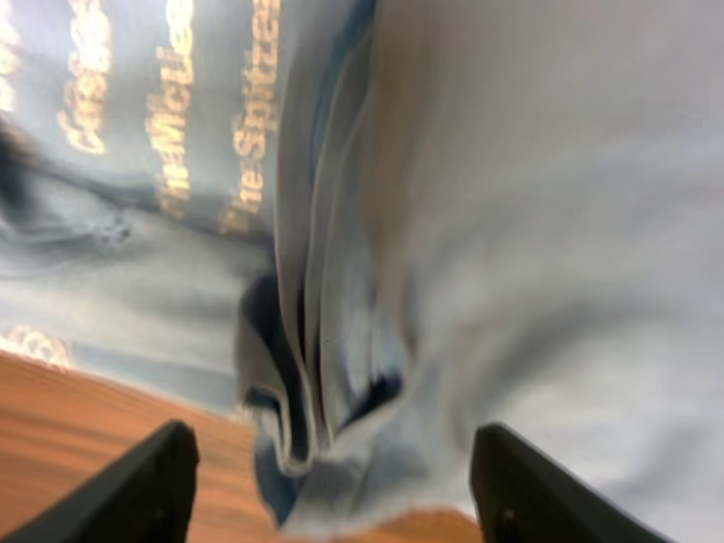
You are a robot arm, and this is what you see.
- how far left right up down to get on the grey cloth at (x=560, y=291)
[A] 6.1 centimeters to the left and 1.1 centimeters up
[B] 6.1 centimeters to the right and 1.1 centimeters up
- B
- From where this photo was taken, how far away is the grey cloth at (x=560, y=291)?
[A] 2.1 centimeters
[B] 3.8 centimeters
[C] 13.2 centimeters
[D] 7.1 centimeters
- C
